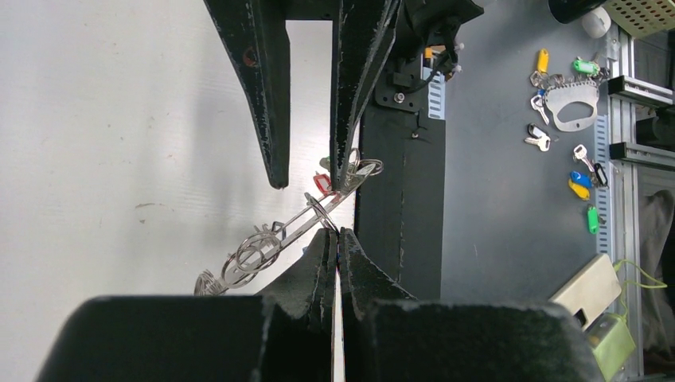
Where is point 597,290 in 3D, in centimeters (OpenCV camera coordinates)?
(43.5, 16.3, 58.2)

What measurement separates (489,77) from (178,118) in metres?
0.45

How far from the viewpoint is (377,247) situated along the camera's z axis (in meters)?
0.44

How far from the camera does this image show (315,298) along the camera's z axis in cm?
7.5

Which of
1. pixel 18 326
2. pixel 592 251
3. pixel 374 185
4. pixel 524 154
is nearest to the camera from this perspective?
pixel 18 326

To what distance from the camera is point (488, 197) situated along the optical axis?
520mm

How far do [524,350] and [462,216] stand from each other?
0.49 metres

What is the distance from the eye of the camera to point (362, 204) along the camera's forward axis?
0.44m

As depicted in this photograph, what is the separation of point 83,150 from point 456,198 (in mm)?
451

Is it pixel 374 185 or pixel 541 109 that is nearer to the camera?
pixel 374 185

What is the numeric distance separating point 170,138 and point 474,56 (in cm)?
44.8

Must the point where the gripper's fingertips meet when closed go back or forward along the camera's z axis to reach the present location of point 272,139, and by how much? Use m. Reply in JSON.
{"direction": "back", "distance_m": 0.018}

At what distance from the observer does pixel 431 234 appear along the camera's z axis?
1.556ft

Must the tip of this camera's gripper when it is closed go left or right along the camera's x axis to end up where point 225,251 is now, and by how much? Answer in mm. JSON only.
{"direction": "left", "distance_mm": 125}

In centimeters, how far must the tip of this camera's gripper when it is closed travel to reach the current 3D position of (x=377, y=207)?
30.2

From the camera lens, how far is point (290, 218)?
0.40 m

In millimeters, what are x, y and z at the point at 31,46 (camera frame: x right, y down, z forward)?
(-295, -140, 325)

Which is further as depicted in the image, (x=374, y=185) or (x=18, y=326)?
(x=374, y=185)

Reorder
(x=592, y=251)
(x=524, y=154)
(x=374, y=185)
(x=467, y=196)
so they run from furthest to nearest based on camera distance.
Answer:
1. (x=592, y=251)
2. (x=524, y=154)
3. (x=467, y=196)
4. (x=374, y=185)

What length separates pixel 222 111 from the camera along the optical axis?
0.39 meters

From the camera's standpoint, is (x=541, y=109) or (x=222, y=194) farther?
(x=541, y=109)

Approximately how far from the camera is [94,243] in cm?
33.1

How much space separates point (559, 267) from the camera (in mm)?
566

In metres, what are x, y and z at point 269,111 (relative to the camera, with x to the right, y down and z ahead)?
(-0.026, -0.030, 0.125)

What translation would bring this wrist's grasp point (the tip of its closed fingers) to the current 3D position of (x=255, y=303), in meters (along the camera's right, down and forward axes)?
(-0.007, -0.008, -0.116)

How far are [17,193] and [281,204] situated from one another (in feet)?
0.80

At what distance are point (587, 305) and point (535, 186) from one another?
21.9 cm
